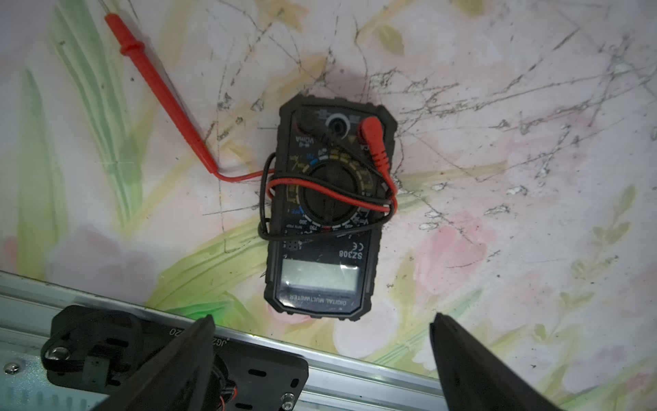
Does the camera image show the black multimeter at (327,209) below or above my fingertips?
above
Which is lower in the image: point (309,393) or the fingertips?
point (309,393)
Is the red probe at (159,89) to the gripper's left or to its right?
left
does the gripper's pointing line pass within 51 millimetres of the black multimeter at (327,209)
yes
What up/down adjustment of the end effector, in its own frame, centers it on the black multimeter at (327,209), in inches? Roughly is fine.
up by 1 inch
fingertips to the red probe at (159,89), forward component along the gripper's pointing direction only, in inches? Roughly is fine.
~3 inches
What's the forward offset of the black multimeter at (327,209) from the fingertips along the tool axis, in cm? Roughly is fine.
~5 centimetres
